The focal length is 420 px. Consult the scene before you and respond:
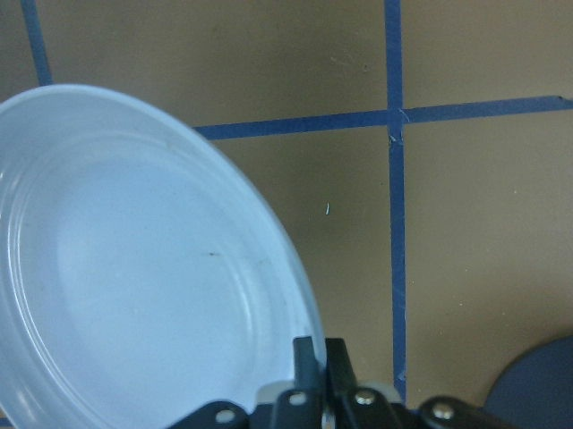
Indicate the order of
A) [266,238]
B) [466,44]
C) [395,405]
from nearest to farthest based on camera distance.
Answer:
1. [395,405]
2. [266,238]
3. [466,44]

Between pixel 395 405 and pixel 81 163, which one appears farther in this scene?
pixel 81 163

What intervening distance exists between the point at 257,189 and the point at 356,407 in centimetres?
20.5

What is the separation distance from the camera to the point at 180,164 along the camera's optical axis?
0.495 ft

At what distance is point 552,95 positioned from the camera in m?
0.267

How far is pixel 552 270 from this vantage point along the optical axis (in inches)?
11.73

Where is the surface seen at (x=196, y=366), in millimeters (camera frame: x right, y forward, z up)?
(-40, 179, -66)

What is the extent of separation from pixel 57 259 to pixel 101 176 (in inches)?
1.98

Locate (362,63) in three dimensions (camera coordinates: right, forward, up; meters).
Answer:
(0.048, 0.271, 0.098)

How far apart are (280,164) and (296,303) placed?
163 mm

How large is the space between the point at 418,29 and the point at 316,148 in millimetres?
98

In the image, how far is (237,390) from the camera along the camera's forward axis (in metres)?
0.173

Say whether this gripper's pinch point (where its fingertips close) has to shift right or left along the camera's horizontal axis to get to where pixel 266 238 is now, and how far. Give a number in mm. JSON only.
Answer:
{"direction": "left", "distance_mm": 20}

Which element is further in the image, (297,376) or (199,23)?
(199,23)

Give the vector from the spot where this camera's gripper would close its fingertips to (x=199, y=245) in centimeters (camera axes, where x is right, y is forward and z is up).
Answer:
(-4.7, 0.3, 4.6)

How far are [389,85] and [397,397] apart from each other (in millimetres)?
208

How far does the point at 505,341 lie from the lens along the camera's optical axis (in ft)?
1.034

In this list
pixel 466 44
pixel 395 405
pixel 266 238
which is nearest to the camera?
pixel 395 405

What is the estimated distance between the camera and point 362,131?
0.282 meters

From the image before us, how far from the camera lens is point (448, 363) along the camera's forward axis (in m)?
0.323

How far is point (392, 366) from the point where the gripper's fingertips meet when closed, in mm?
192

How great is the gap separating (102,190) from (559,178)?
282 millimetres

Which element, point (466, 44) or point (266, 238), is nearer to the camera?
point (266, 238)

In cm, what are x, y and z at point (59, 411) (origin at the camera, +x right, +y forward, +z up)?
(-10.6, 19.2, -9.2)

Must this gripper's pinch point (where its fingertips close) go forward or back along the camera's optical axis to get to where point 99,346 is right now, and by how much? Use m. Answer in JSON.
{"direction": "forward", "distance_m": 0.033}

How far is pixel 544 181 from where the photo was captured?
0.282 meters

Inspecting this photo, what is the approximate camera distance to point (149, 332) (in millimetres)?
182
